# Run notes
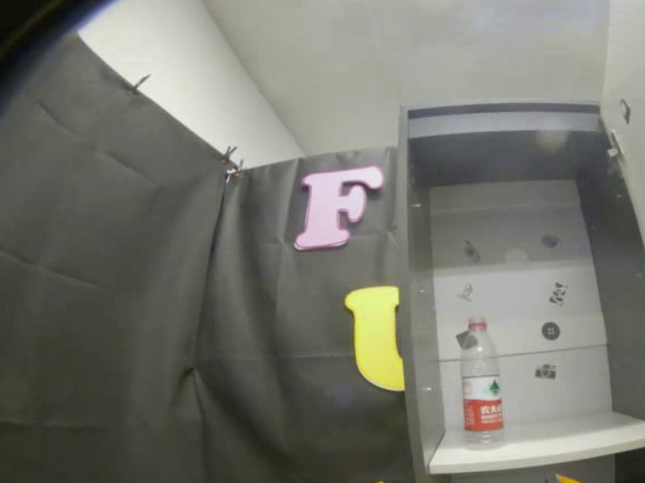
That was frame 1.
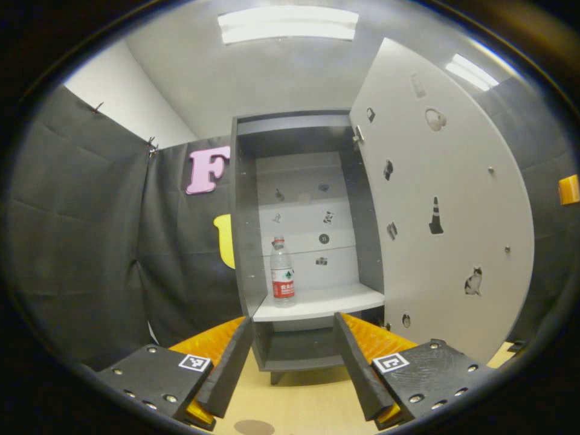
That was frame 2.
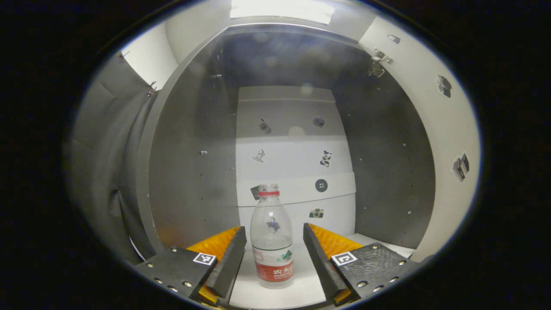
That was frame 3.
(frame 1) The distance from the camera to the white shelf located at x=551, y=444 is 353 mm.
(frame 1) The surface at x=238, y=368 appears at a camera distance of 1013 mm.
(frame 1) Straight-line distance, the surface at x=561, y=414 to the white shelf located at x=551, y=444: 251 mm.
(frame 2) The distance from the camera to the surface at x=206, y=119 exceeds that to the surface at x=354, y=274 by 1490 mm.
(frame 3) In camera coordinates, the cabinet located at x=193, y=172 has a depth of 143 mm.
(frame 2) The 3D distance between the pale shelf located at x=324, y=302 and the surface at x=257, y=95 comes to 2454 mm.
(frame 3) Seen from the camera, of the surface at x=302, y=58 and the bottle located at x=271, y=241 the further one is the surface at x=302, y=58.
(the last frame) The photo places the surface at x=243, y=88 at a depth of 478 mm.
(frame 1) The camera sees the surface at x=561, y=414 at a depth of 527 mm.
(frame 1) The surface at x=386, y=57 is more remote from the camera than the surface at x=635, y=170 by 1685 mm.
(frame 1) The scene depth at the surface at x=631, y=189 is 405 mm.
